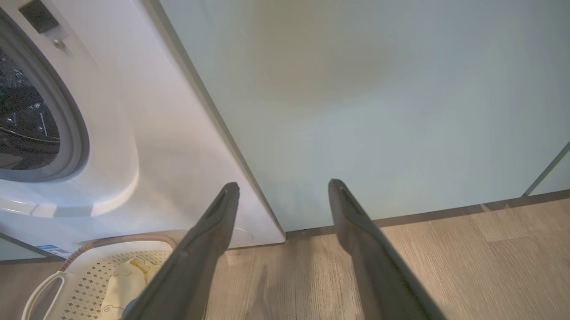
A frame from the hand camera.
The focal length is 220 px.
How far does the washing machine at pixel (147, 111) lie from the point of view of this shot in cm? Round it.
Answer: Close to 21cm.
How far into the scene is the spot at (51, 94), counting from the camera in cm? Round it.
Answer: 21cm.
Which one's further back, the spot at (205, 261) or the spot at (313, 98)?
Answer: I think the spot at (313, 98).
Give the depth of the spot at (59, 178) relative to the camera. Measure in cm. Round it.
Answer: Approximately 32cm.
